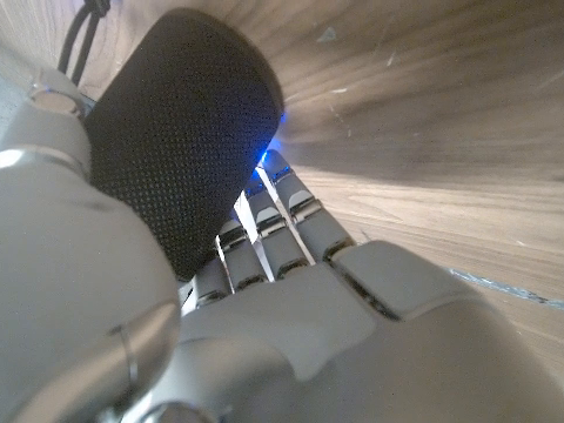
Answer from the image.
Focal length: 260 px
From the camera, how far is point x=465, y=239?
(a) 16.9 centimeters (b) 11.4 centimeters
a
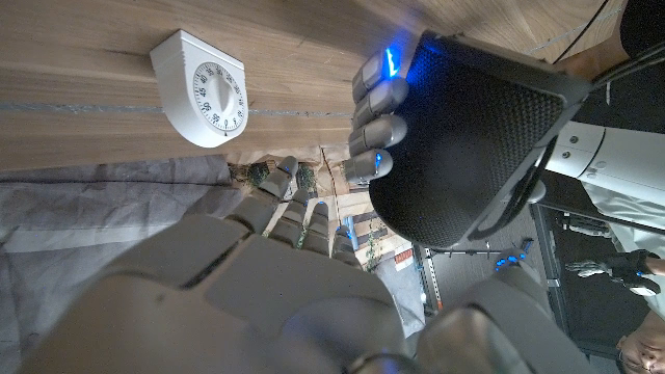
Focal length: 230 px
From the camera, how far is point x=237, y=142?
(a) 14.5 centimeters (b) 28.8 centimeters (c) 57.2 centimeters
c
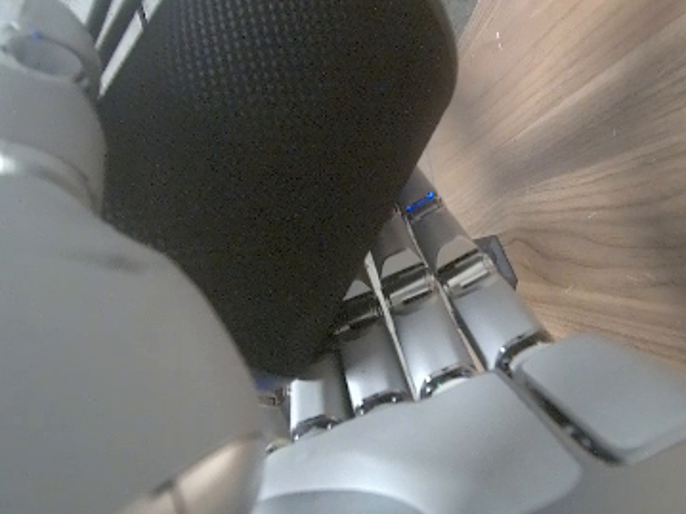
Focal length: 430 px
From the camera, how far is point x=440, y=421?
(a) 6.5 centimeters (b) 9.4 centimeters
a
